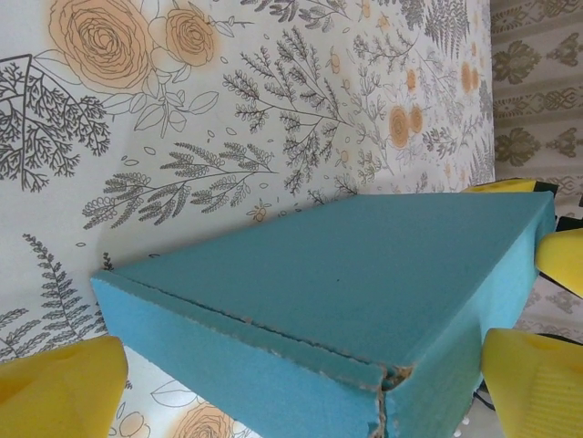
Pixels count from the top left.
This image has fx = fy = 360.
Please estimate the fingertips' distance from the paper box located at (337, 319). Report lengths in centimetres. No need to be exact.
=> 2 centimetres
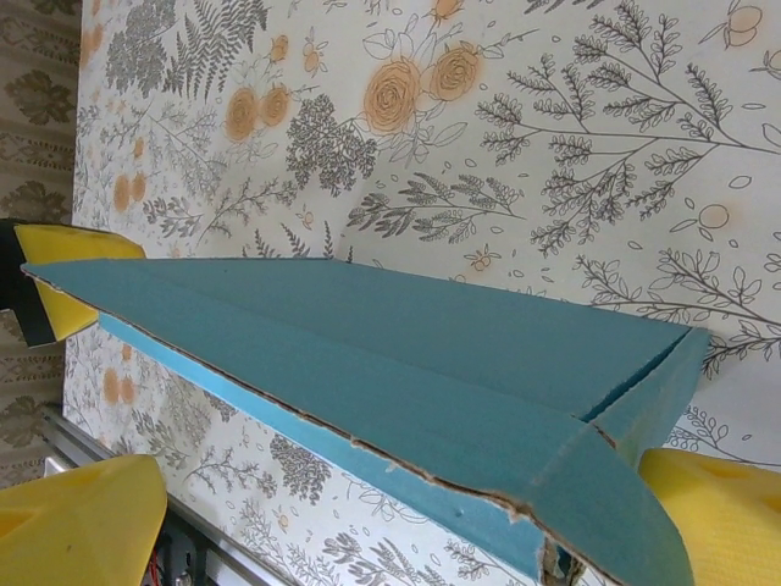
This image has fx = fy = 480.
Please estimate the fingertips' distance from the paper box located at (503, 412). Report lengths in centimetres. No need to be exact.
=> 3 centimetres
